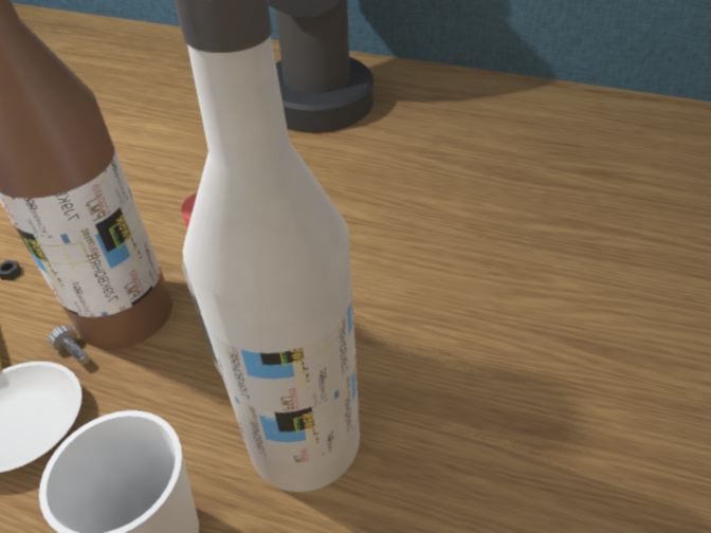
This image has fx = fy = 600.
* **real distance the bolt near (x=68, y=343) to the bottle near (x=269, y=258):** 28.7 centimeters
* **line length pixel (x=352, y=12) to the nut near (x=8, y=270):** 50.7 centimeters
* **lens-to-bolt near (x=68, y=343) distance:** 45.9 centimeters
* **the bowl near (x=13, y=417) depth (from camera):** 42.6 centimeters
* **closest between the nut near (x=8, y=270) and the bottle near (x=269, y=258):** the bottle
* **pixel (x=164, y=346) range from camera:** 47.0 centimeters
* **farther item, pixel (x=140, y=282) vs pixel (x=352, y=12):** pixel (x=352, y=12)
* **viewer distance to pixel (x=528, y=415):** 41.6 centimeters
